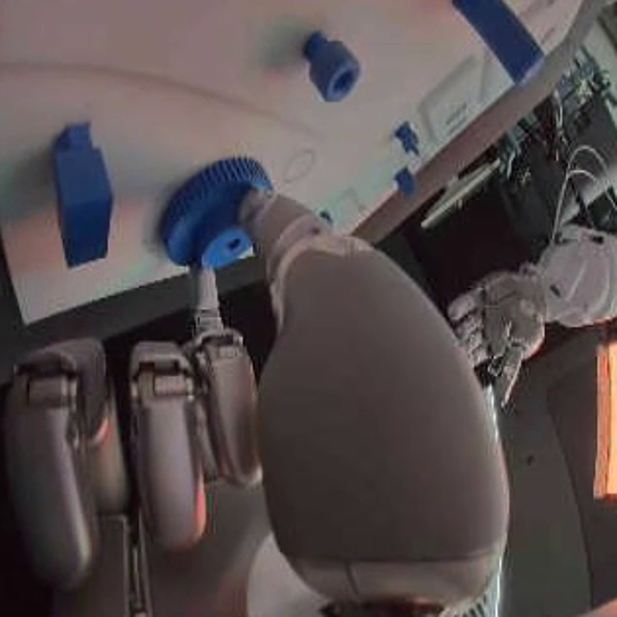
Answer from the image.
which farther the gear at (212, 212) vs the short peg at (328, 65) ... The gear
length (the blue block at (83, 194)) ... 0.031 meters
